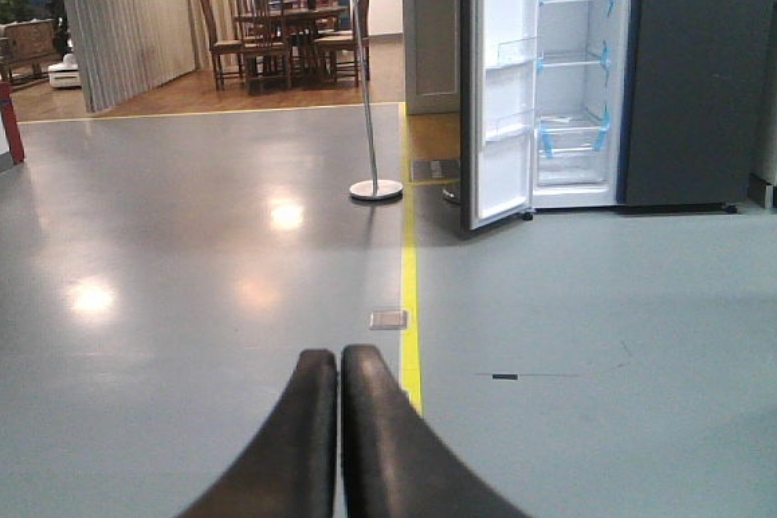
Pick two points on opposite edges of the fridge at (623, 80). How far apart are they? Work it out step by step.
Real span ≈ 113.6 cm
Edge pixels: (463, 80), (761, 80)
Span in pixels = 761 - 463 = 298 px
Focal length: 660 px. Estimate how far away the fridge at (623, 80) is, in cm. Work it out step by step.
Distance from the camera = focal length * real span / span in pixels = 660 * 113.6 / 298 = 251.6 cm
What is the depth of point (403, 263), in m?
2.447
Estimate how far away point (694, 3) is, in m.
2.430
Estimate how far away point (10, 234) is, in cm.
313.8
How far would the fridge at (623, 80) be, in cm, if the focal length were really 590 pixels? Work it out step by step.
Distance from the camera = focal length * real span / span in pixels = 590 * 113.6 / 298 = 224.9 cm
